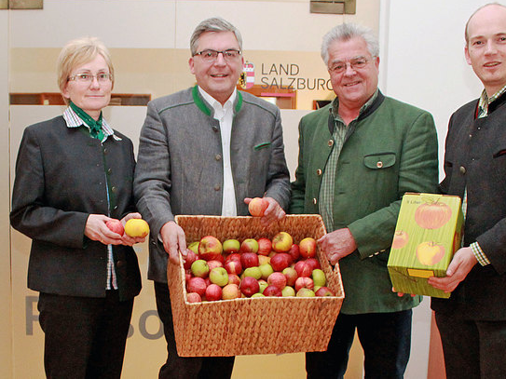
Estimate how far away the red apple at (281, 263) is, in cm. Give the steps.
Edge pixels: (270, 262), (292, 262)
Physical span ≈ 8.0 cm
Apparent span = 292 − 270 = 22 px
Focal length ≈ 480 px
Distance = focal length × physical span / apparent span = 480 × 8.0 / 22 = 174.5 cm
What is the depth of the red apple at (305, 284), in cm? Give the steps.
Edge pixels: (294, 284), (313, 284)
Physical span ≈ 6.6 cm
Apparent span = 313 − 294 = 19 px
Distance = focal length × physical span / apparent span = 480 × 6.6 / 19 = 166.7 cm
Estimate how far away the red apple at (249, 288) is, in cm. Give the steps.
Edge pixels: (249, 276), (249, 297)
Physical span ≈ 7.0 cm
Apparent span = 297 − 276 = 21 px
Distance = focal length × physical span / apparent span = 480 × 7.0 / 21 = 160.0 cm
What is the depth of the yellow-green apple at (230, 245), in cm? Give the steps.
Edge pixels: (222, 246), (240, 246)
Physical span ≈ 6.8 cm
Apparent span = 240 − 222 = 18 px
Distance = focal length × physical span / apparent span = 480 × 6.8 / 18 = 181.3 cm
